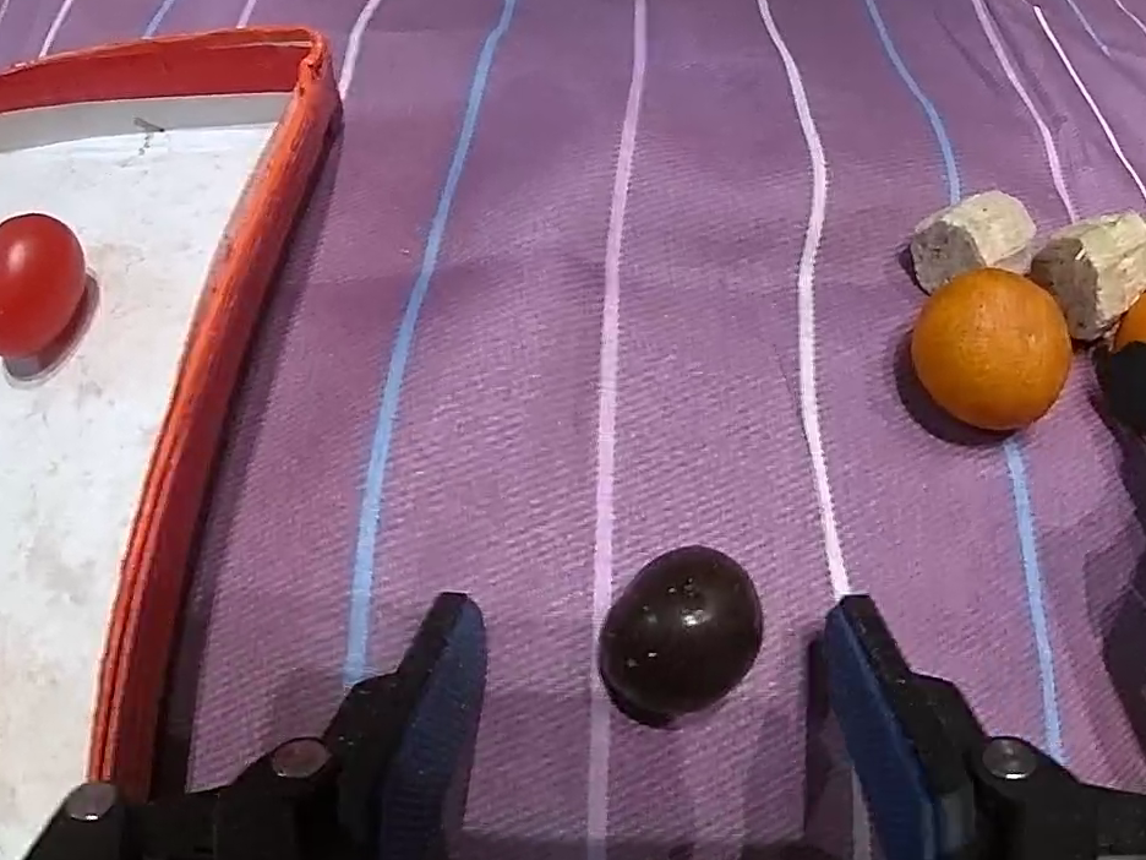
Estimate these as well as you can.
Q: Suppose a detector swapped the horizontal pixel positions of the smaller orange fruit near column 988, row 344 and the dark round fruit near column 682, row 631, with x growing rightward. Would the x-value it gives the smaller orange fruit near column 988, row 344 be too small or too large?
A: too small
Q: Seen from the camera, is the motion right or left when the hand shifts sideways from where the smaller orange fruit near column 988, row 344 is to where the dark round fruit near column 682, row 631 is?
A: left
